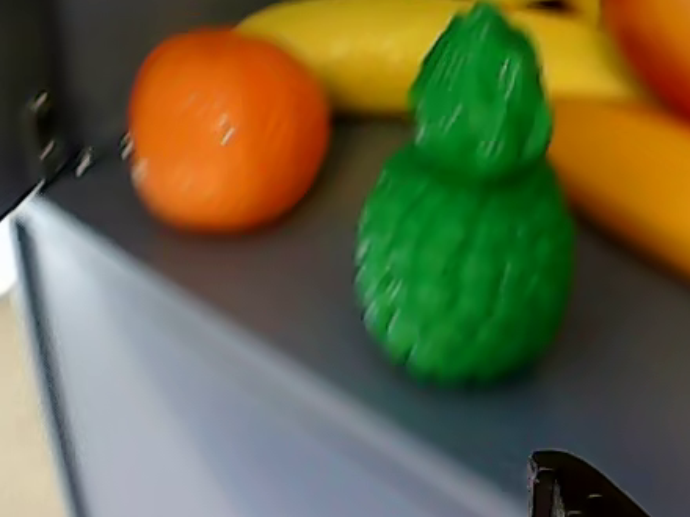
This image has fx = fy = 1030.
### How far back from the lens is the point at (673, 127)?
Approx. 23.7 centimeters.

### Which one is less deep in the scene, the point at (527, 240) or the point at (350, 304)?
The point at (527, 240).

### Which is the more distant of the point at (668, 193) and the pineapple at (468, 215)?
The point at (668, 193).

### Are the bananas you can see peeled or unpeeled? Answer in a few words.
They are unpeeled.

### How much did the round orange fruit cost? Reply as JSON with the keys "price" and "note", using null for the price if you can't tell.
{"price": null, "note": "The price can't be told from the photo."}

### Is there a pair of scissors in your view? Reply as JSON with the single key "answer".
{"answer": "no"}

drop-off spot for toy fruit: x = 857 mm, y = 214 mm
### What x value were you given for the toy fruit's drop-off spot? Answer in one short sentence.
The x value for the drop-off spot is 857 mm.

